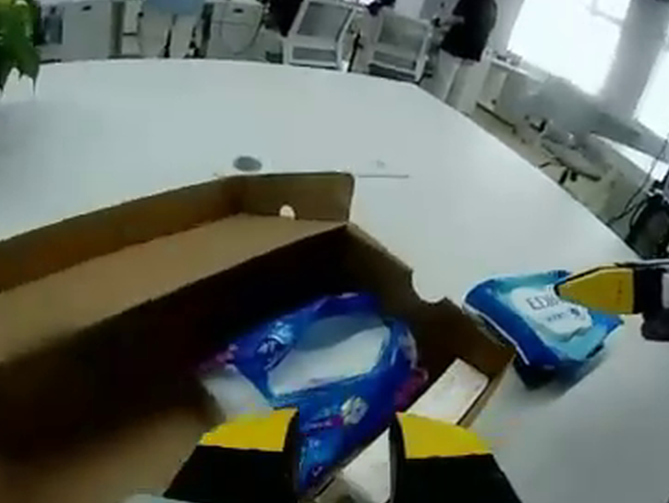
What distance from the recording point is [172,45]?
7.412 feet

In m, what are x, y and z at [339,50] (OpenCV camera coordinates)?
(0.025, -1.427, 2.520)

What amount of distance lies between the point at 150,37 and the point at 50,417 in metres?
2.813

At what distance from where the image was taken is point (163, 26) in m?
2.156

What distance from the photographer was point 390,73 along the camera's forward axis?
9.800 ft

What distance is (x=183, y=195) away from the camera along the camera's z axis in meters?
0.342

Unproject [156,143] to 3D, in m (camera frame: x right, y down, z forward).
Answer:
(-0.252, -0.149, 0.492)

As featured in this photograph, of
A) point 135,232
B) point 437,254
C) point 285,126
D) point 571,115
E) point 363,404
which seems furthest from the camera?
point 571,115

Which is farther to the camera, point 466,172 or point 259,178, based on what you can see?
point 466,172

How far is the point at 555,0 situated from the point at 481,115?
73.99 inches

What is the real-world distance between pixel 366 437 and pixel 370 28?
125.73 inches

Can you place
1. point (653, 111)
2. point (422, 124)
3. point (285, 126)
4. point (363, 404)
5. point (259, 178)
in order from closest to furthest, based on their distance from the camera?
point (363, 404)
point (259, 178)
point (285, 126)
point (422, 124)
point (653, 111)

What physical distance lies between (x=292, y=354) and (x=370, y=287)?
3.25 inches

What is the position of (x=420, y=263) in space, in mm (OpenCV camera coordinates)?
(95, 14, 423)

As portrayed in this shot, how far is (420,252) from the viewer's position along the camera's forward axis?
0.437 metres

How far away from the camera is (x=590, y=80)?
3.382 meters

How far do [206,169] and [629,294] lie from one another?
0.460 meters

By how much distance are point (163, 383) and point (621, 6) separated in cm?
499.5

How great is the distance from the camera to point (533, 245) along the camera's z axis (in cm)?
52.1

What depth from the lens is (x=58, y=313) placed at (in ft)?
0.587

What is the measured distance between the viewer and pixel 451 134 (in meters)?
0.832

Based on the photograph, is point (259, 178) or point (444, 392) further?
point (259, 178)

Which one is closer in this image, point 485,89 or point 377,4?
point 377,4
